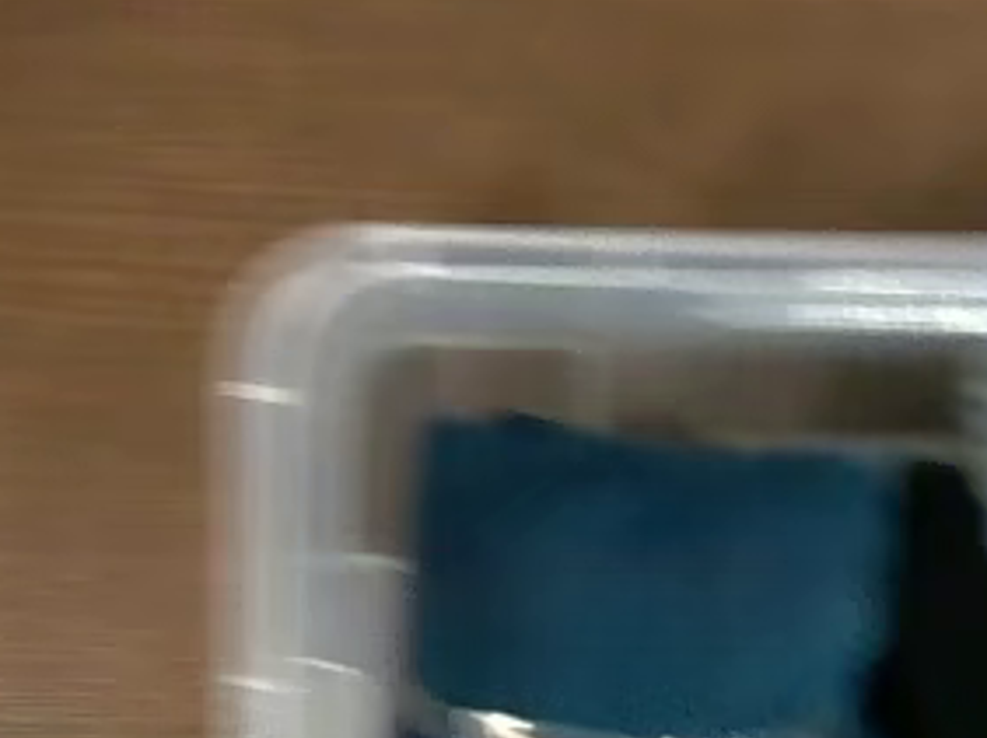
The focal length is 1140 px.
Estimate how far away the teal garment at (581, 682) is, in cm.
28.4
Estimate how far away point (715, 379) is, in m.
0.345
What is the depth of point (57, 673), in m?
0.362
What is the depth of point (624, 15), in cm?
34.7
